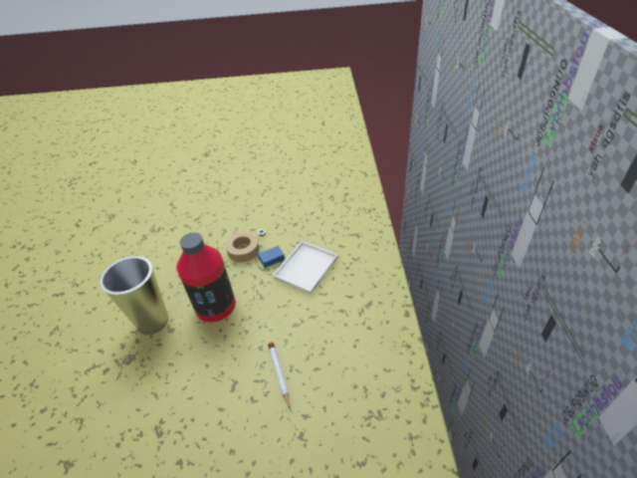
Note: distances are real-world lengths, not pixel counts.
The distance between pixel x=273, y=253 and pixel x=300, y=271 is 5.7 cm.
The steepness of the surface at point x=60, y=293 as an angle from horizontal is 0°.
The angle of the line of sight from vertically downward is 46°.
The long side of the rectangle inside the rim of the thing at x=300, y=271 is 8.5 cm.
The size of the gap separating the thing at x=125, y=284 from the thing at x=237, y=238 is 13.4 cm.
